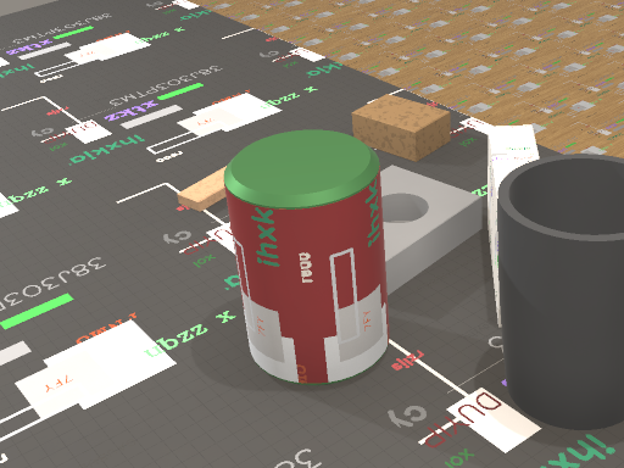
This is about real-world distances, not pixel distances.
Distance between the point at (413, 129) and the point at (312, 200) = 25.7cm
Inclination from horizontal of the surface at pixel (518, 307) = 87 degrees
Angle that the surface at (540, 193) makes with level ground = 89 degrees
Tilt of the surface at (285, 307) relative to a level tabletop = 90 degrees
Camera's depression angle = 31 degrees
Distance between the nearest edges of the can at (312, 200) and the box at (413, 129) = 17.2cm
